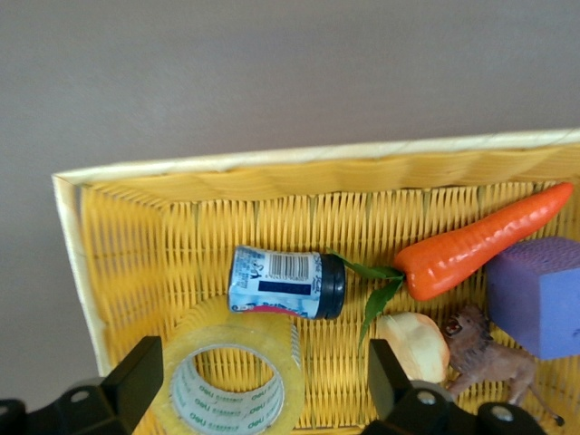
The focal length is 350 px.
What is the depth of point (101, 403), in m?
0.103
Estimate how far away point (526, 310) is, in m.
0.239
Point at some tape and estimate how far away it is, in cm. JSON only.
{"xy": [233, 379], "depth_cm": 30.7}
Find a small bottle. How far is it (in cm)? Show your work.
Pixel: (285, 284)
Edge pixels: (230, 278), (343, 288)
Size in the image = sqrt((343 - 230)**2 + (288 - 278)**2) = 113 px
Real size ~ 7.6 cm
Depth = focal length * real size / size in the image = 350 * 7.6 / 113 = 23.5 cm
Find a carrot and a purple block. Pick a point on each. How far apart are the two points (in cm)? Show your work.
Carrot: at (485, 239), depth ~ 24.9 cm
Purple block: at (539, 294), depth ~ 22.6 cm
Difference in the image plane ~ 4.2 cm
Depth difference = 24.9 - 22.6 = 2.3 cm
Total distance = sqrt(difference in the image plane**2 + depth difference**2) = sqrt(4.2**2 + 2.3**2) = 4.8 cm
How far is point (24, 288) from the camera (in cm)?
28.6
